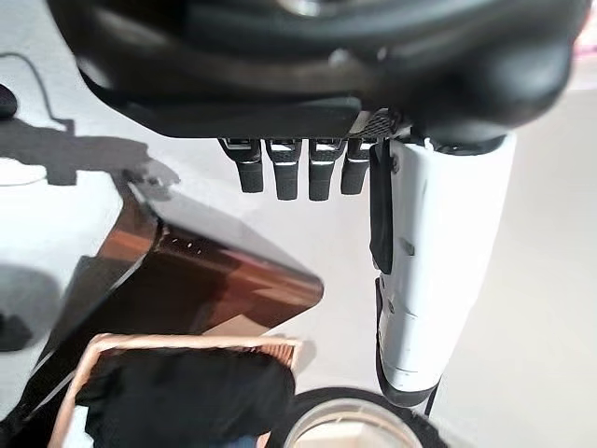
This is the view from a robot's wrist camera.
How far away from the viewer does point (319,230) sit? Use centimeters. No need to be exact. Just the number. 95
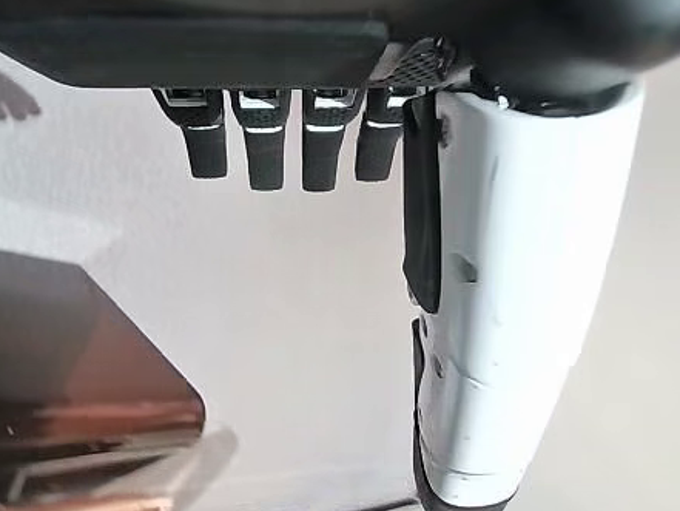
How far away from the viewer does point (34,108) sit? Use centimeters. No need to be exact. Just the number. 65
